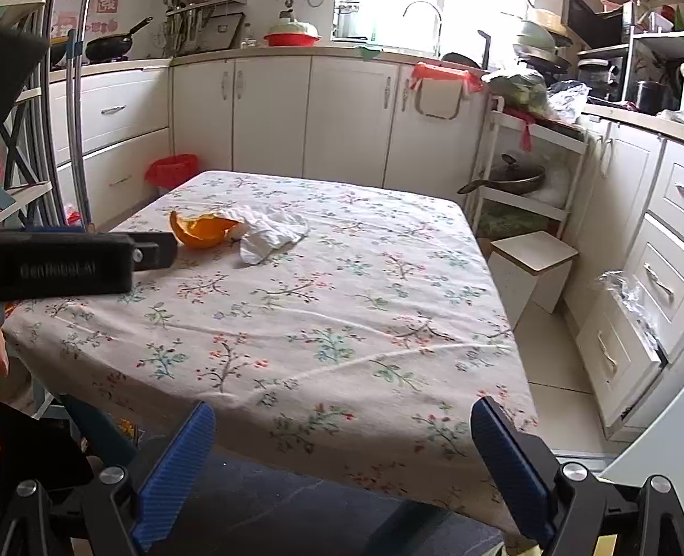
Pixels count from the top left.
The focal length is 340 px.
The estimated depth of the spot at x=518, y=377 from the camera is 9.2 in.
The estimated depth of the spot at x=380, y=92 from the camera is 49.5 in.
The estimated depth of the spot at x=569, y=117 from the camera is 36.1 in.
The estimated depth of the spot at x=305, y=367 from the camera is 9.1 in.
